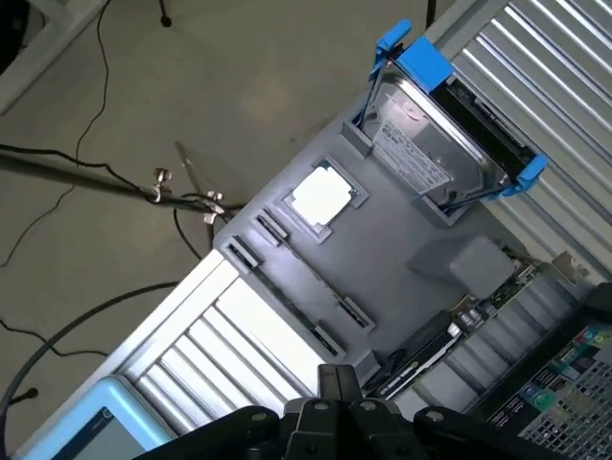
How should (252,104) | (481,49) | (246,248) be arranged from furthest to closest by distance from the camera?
(252,104) > (481,49) > (246,248)

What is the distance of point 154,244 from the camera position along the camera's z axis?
123.4 cm

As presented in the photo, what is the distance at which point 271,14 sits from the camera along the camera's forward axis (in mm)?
1243

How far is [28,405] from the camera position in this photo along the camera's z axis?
4.021ft

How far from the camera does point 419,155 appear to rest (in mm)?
263

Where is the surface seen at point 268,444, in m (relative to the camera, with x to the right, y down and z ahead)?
(-0.010, 0.056, 0.098)

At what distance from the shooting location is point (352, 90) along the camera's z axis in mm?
1221

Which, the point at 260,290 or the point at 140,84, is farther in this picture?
the point at 140,84

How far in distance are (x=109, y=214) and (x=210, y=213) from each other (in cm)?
60.4

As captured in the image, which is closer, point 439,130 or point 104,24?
point 439,130

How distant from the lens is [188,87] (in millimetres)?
1243

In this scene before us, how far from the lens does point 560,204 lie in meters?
0.356

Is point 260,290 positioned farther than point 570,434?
Yes

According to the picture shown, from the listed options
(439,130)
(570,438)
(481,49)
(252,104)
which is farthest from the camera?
(252,104)

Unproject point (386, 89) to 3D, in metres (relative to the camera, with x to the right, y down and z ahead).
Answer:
(0.048, -0.085, 0.228)

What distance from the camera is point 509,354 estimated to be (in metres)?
0.350

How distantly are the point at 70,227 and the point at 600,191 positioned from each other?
1395mm

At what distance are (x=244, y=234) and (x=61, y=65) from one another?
4.342 feet

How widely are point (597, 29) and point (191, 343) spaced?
1.619 ft

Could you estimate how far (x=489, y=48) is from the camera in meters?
0.365

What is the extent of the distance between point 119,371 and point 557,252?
43.7cm

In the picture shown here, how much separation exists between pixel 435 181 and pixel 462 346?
17.1 cm

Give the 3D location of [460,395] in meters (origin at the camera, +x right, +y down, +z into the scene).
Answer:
(0.145, 0.155, 0.350)
